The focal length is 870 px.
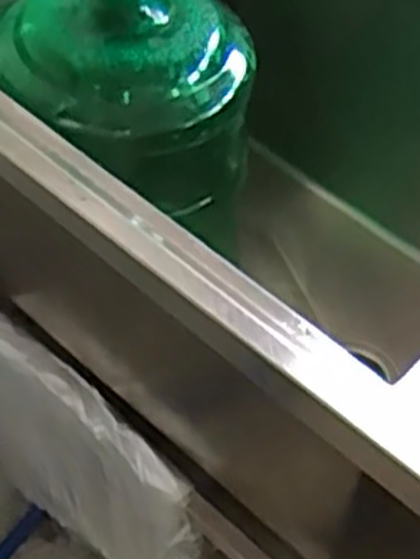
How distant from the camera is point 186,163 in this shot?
85.8 centimetres

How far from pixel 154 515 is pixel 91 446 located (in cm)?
11.1

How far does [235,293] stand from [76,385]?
43.0 centimetres

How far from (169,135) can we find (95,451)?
0.399 metres

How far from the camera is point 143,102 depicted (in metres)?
0.829

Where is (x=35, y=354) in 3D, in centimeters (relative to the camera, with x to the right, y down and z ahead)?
(-20.5, 9.0, 104.4)

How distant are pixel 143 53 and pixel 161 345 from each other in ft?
1.955

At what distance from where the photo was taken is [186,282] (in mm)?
648

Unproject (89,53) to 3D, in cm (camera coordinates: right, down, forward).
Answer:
(-10.7, -20.2, 82.4)

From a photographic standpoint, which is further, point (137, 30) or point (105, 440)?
point (105, 440)

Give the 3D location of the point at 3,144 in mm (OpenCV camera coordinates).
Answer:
(-167, -108, 740)

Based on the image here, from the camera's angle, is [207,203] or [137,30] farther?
[207,203]

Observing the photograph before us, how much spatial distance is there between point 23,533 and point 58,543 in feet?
0.174

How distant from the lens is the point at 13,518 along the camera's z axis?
130.1 centimetres

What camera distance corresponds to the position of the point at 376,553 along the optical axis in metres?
1.340

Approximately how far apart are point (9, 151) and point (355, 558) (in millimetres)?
896

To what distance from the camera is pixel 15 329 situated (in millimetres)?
1070

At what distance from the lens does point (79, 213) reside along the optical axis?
0.700m

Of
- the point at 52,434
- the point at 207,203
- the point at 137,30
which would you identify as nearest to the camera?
the point at 137,30

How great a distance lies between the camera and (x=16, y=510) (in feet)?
4.278

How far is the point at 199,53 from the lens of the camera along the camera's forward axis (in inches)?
32.72

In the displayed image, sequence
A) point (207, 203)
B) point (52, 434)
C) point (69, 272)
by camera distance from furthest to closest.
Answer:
point (69, 272) > point (52, 434) > point (207, 203)
